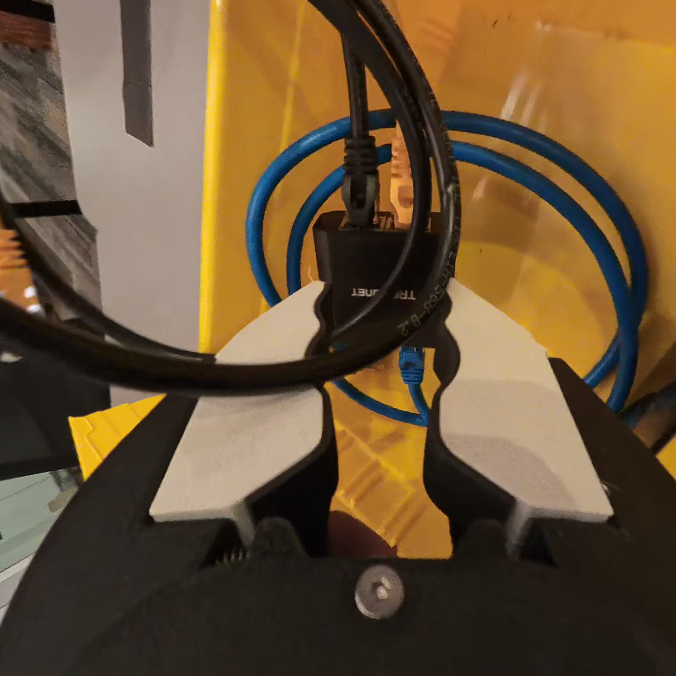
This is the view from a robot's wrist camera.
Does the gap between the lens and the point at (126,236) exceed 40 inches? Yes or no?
No.
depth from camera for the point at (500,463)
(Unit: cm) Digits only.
6.7
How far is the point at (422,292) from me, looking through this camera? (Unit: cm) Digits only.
10.5
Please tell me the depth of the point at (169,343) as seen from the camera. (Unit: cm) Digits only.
47.9
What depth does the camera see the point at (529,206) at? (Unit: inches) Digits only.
6.1
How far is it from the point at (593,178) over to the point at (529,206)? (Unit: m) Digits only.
0.038
